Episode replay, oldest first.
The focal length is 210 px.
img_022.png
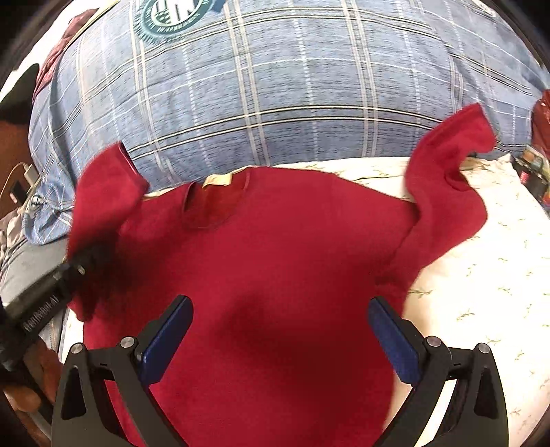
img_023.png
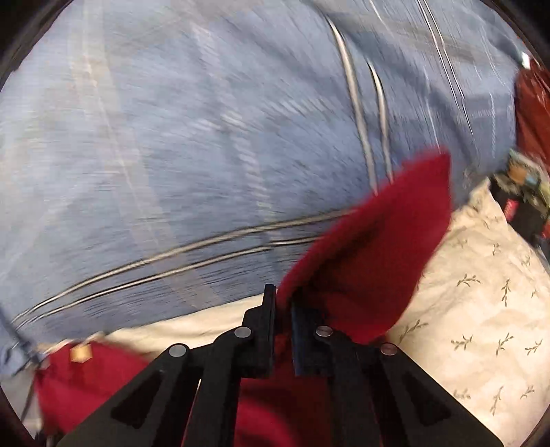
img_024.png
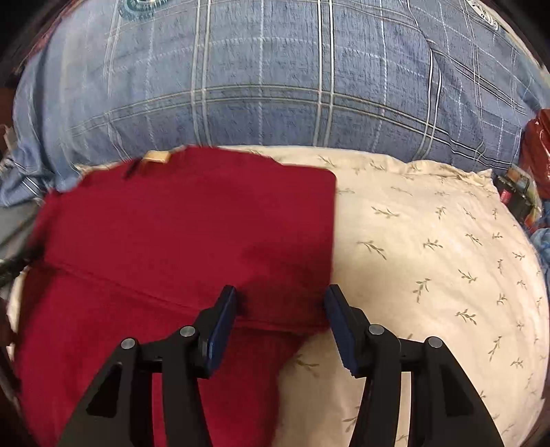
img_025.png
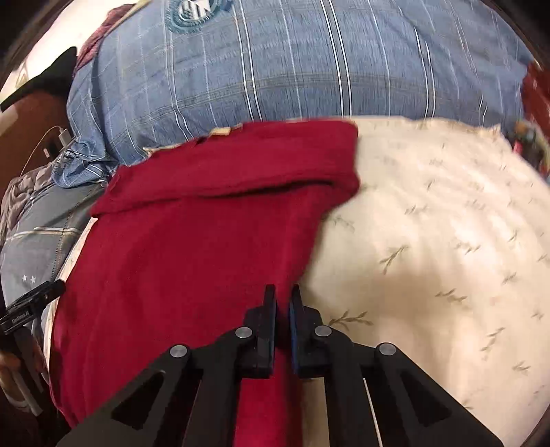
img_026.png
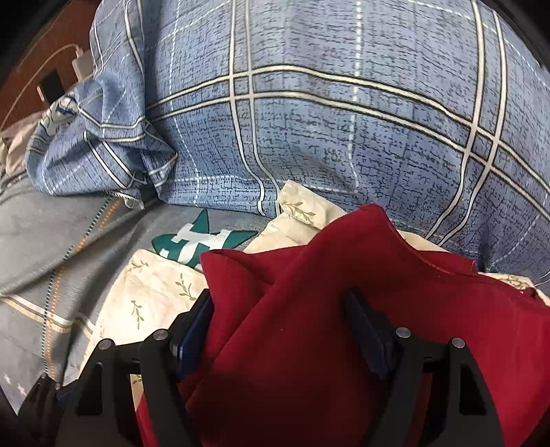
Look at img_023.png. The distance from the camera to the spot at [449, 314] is 12.2 centimetres.
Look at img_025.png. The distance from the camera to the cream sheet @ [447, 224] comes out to 13.2 centimetres.
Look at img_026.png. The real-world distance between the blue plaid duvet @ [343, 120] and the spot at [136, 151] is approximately 19.1 centimetres.
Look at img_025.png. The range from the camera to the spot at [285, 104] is 30.8 centimetres.
